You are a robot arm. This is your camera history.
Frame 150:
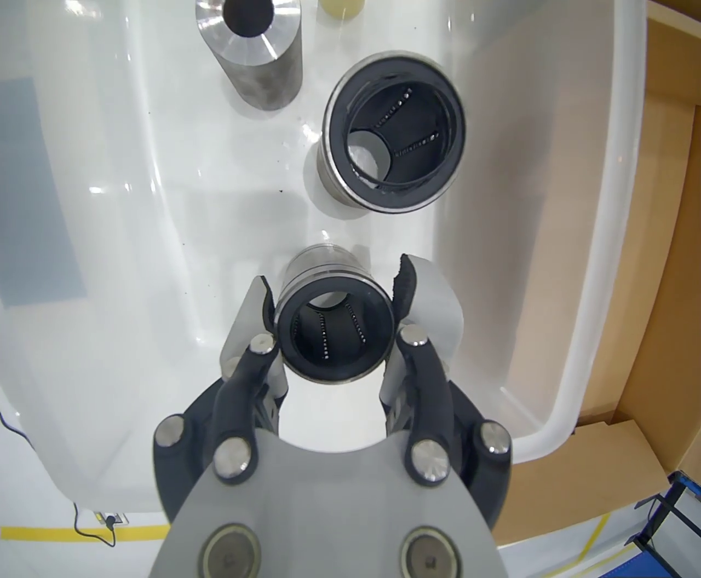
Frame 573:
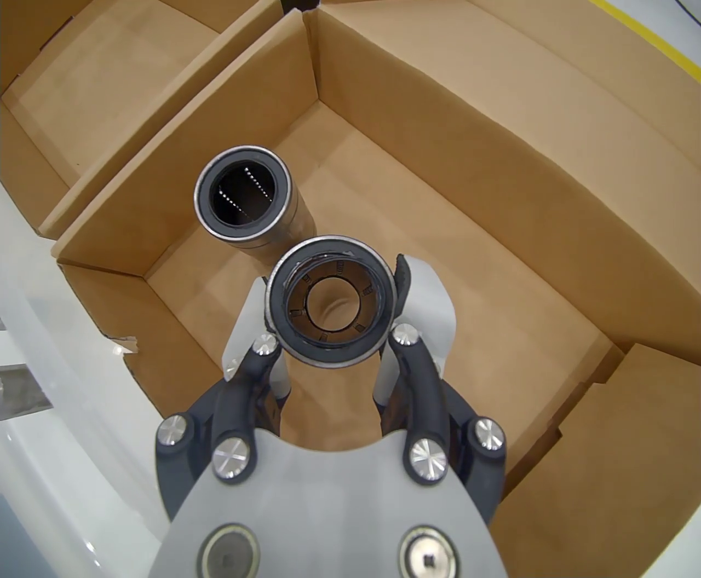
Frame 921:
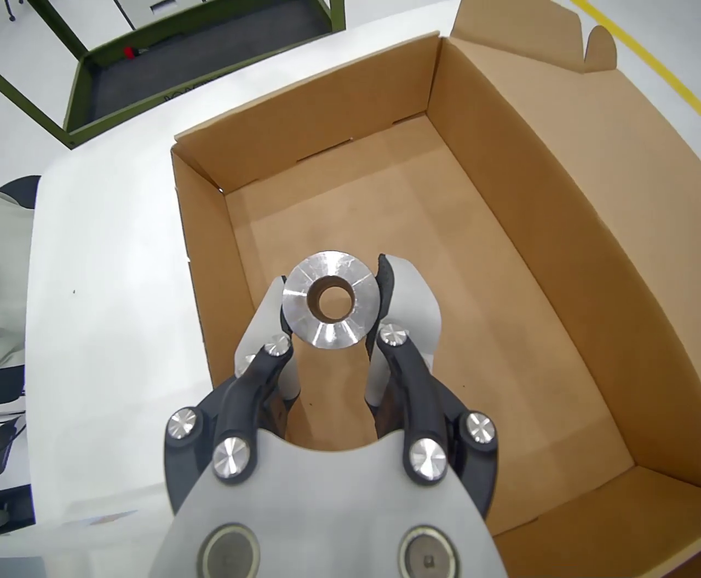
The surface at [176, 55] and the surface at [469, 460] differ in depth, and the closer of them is the surface at [469, 460].
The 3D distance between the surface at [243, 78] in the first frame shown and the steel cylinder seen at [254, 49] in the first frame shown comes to 1.3cm.
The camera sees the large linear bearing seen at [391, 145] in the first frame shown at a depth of 14.2cm.
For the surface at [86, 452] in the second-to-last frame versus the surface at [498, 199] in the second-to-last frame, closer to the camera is the surface at [498, 199] in the second-to-last frame.
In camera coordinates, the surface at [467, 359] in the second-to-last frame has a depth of 17.4cm.
